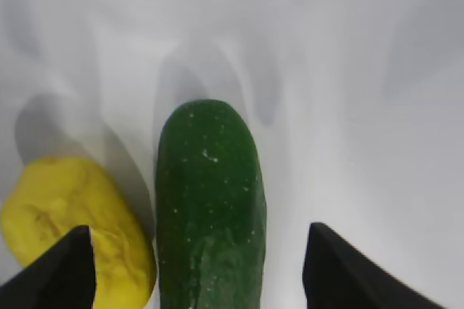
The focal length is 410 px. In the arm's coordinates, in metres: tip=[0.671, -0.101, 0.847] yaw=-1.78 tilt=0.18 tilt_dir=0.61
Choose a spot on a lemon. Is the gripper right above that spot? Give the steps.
Lemon: pixel (116, 264)
Spot straight below the gripper: (201, 232)
Gap right in the picture ~ -0.030 m
Gap up in the picture ~ -0.017 m
Picture right, in the arm's axes = (cos(yaw), sin(yaw)) = (cos(-1.78), sin(-1.78)) = (-0.208, -0.978)
Picture up, in the arm's axes = (-sin(yaw), cos(yaw)) = (0.978, -0.208)
Move = gap right * picture right + gap up * picture up = -0.030 * (-0.208, -0.978) + (-0.017) * (0.978, -0.208) = (-0.010, 0.033) m
Target = tip + move = (0.671, -0.101) + (-0.010, 0.033) = (0.661, -0.068) m
Length of the move = sqrt((-0.010)**2 + 0.033**2) = 0.034 m
Lined up (within 0.02 m)? 0.034 >= 0.02, so no
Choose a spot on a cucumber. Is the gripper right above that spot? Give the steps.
Cucumber: pixel (207, 248)
Spot straight below the gripper: (201, 232)
Gap right in the picture ~ 0.002 m
Gap up in the picture ~ -0.006 m
Picture right, in the arm's axes = (cos(yaw), sin(yaw)) = (cos(-1.78), sin(-1.78)) = (-0.208, -0.978)
Picture up, in the arm's axes = (-sin(yaw), cos(yaw)) = (0.978, -0.208)
Move = gap right * picture right + gap up * picture up = 0.002 * (-0.208, -0.978) + (-0.006) * (0.978, -0.208) = (-0.006, -0.001) m
Target = tip + move = (0.671, -0.101) + (-0.006, -0.001) = (0.665, -0.102) m
Length of the move = sqrt((-0.006)**2 + (-0.001)**2) = 0.006 m
Lined up (within 0.02 m)? 0.006 < 0.02, so yes
